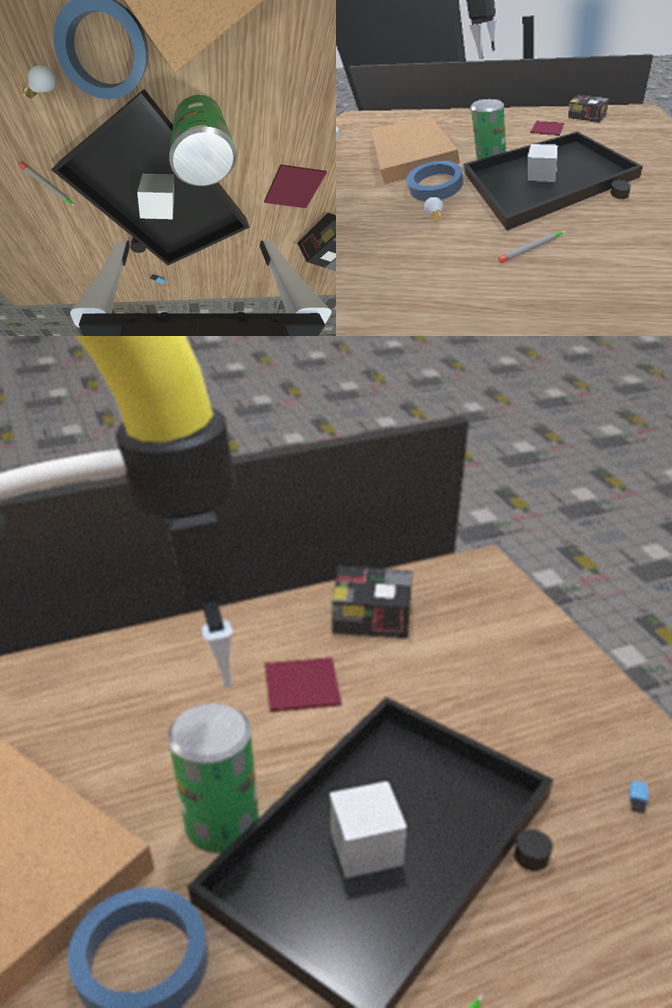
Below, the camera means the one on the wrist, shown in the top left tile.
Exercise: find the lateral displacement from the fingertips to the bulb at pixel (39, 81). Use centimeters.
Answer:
17.5 cm to the left.
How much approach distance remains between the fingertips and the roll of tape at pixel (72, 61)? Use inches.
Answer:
About 7.6 in.
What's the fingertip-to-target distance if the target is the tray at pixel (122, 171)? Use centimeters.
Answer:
About 24.9 cm.
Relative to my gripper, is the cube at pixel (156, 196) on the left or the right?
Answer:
Left.
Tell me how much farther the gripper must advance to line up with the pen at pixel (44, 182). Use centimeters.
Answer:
About 21.8 cm.
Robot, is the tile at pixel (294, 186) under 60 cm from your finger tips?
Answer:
Yes.
